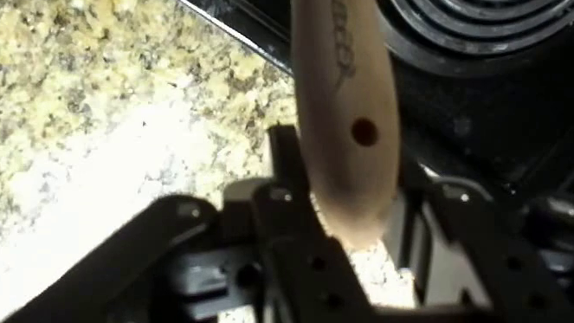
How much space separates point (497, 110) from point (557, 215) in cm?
35.8

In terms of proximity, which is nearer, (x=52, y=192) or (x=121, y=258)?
(x=121, y=258)

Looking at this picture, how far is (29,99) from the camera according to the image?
16.05 inches

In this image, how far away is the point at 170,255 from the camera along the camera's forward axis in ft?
0.36

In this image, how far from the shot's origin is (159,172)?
465mm

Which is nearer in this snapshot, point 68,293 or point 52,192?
point 68,293

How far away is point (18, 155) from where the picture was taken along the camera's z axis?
0.42 meters

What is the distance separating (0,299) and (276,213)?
1.379 feet

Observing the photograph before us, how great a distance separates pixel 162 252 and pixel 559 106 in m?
0.43

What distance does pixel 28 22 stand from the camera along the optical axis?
0.39 meters

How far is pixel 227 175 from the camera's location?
19.13 inches

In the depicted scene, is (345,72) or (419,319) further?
(345,72)

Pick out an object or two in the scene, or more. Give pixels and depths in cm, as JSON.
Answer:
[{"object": "cooking stick", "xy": [334, 9], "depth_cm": 15.0}]

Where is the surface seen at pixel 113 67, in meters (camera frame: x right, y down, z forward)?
(-0.117, -0.063, 0.417)

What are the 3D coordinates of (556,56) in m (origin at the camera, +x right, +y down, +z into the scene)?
(0.186, -0.074, 0.459)

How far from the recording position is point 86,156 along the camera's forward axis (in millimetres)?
440

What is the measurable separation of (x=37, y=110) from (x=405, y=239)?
33.6 centimetres

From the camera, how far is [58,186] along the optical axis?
44.4 cm
